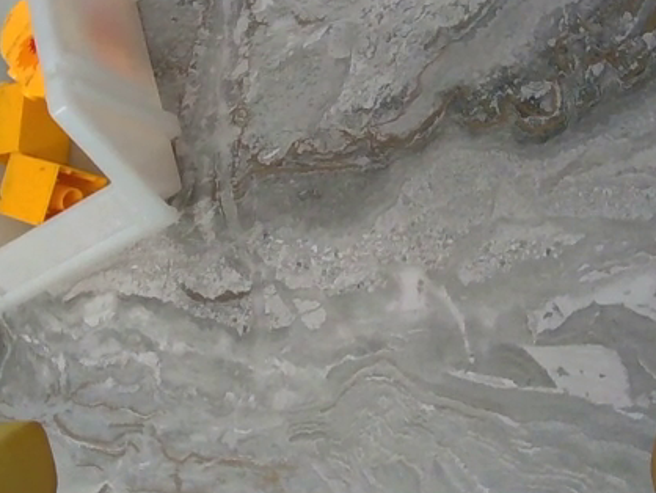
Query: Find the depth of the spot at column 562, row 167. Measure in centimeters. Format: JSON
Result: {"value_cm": 22.3}
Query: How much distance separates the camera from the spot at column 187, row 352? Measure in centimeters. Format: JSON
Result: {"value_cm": 29.2}
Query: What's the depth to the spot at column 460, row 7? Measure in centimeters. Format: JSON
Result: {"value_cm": 24.9}
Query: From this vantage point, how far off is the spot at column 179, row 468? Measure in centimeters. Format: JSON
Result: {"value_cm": 28.6}
